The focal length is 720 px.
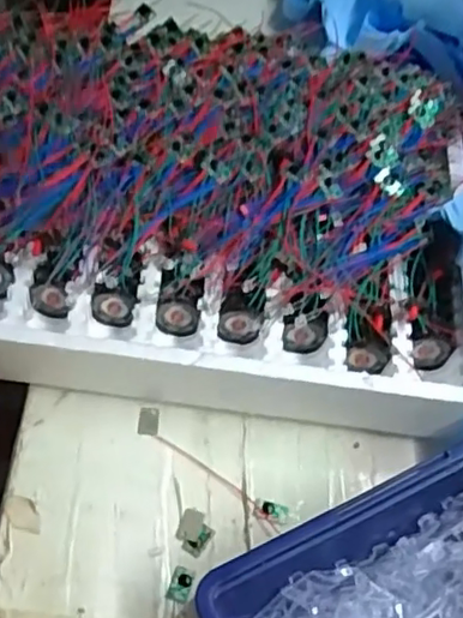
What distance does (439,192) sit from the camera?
1.424ft

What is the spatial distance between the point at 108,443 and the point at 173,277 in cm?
9.2

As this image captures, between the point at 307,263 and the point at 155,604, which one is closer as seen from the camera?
the point at 155,604

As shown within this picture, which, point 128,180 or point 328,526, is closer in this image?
point 328,526

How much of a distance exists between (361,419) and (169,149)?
0.579 feet

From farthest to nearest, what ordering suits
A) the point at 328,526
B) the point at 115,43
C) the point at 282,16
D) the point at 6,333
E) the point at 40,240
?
the point at 282,16, the point at 115,43, the point at 40,240, the point at 6,333, the point at 328,526

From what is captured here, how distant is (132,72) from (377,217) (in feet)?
0.529

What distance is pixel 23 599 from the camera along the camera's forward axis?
30.0 cm

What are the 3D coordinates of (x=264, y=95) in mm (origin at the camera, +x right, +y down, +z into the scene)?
(16, -118, 439)

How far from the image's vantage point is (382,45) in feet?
1.626

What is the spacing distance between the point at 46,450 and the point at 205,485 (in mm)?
82

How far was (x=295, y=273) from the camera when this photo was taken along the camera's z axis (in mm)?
389

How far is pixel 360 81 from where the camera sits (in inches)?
17.80

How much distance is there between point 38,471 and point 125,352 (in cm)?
7.3

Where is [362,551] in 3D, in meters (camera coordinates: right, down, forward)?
(0.056, 0.104, 0.305)

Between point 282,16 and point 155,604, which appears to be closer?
point 155,604

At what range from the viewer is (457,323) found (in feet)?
1.301

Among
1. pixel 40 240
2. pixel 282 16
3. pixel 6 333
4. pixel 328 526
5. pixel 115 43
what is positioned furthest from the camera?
pixel 282 16

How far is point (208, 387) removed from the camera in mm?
359

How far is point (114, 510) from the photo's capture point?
33.2 centimetres

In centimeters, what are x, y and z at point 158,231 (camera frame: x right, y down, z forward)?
(-4.0, -4.0, 39.1)

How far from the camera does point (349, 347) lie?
38.0 cm

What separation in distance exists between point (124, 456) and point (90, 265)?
0.102 m
